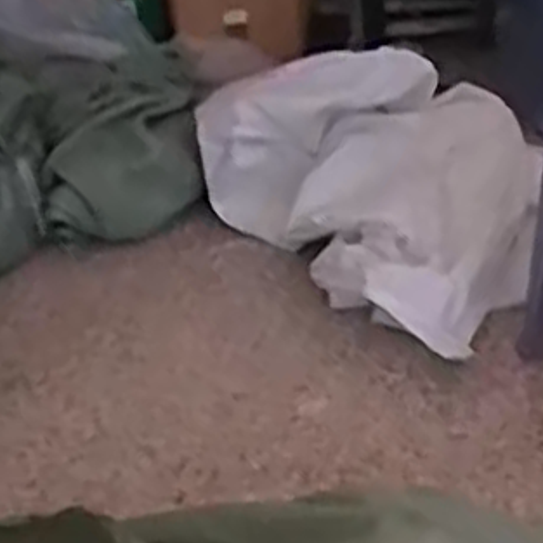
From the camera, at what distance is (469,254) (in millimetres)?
1456

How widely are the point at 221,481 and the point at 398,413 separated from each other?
211 millimetres

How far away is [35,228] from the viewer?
59.01 inches

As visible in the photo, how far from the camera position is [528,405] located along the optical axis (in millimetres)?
1368

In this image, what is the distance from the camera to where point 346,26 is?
1983mm

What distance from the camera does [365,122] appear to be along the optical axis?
161.0cm

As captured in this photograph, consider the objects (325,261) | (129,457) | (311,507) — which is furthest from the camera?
(325,261)

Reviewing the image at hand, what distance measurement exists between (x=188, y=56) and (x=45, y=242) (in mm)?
470

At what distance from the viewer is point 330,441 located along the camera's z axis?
1.290 metres

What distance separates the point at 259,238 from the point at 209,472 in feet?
1.246

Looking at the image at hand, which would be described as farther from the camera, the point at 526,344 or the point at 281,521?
the point at 526,344

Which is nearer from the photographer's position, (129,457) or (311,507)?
(311,507)

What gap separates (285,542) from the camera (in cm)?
84.8

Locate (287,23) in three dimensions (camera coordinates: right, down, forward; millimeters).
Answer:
(27, -391, 1895)

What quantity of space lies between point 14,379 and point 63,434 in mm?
100

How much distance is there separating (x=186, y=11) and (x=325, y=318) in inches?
24.08

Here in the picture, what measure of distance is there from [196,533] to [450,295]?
1.796 feet

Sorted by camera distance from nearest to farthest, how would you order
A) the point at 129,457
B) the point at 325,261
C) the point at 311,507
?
1. the point at 311,507
2. the point at 129,457
3. the point at 325,261

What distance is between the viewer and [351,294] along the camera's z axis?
144.8cm

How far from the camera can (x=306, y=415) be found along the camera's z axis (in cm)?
133.8

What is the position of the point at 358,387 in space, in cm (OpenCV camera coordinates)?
(10.1, 13.6, 135.6)

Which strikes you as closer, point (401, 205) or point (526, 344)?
point (526, 344)

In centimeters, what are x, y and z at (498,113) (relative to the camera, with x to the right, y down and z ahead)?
(30.6, -21.2, 157.0)
